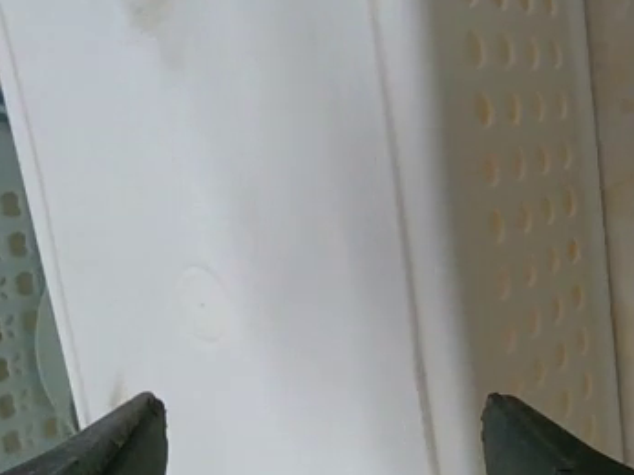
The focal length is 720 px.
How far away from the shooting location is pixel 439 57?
16.6 centimetres

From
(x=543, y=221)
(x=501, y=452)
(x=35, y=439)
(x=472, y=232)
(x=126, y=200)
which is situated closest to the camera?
(x=501, y=452)

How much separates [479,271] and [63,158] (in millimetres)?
159

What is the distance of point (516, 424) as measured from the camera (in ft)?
0.392

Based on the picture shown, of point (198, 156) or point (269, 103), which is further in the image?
point (198, 156)

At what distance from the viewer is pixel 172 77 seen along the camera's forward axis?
0.215 m

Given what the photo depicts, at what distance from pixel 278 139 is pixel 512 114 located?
0.201 feet

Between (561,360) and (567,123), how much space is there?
69mm

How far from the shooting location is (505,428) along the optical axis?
0.127 m

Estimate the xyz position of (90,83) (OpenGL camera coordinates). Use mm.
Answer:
(-73, 49, -240)

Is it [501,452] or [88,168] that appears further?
[88,168]

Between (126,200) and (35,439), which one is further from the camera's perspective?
(35,439)

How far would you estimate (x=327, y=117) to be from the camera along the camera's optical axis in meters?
0.181

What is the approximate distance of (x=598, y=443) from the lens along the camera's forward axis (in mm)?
219

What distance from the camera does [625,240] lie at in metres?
0.220

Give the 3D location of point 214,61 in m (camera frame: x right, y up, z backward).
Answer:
(-0.028, 0.048, -0.203)

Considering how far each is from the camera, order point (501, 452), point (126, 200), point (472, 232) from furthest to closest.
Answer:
point (126, 200), point (472, 232), point (501, 452)

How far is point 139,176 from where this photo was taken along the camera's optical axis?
234mm

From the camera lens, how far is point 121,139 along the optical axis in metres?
0.236

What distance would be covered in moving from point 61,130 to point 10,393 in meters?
0.205

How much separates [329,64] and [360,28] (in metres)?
0.012

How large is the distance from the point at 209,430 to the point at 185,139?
9.5 centimetres

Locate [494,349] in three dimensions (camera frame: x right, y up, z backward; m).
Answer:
(0.045, -0.028, -0.178)
